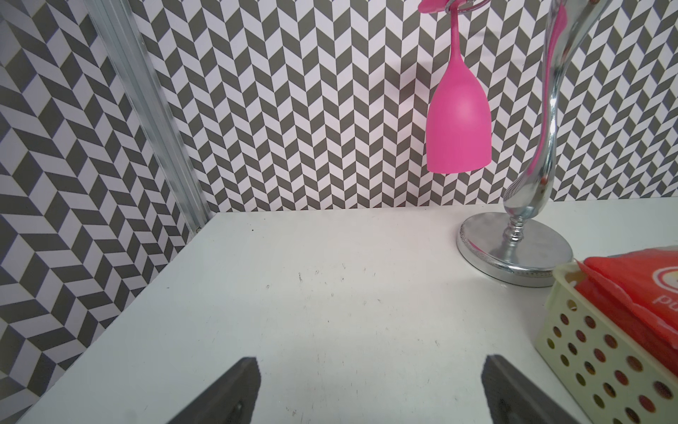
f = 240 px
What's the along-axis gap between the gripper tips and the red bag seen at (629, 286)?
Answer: 0.065 metres.
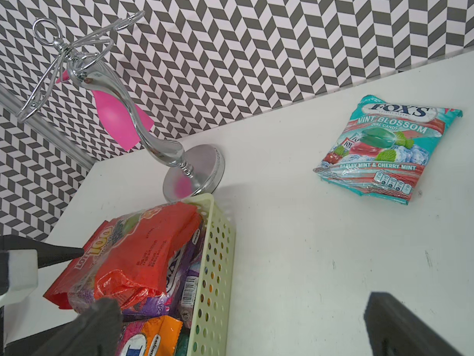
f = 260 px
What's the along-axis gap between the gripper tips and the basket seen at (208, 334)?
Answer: 0.111 metres.
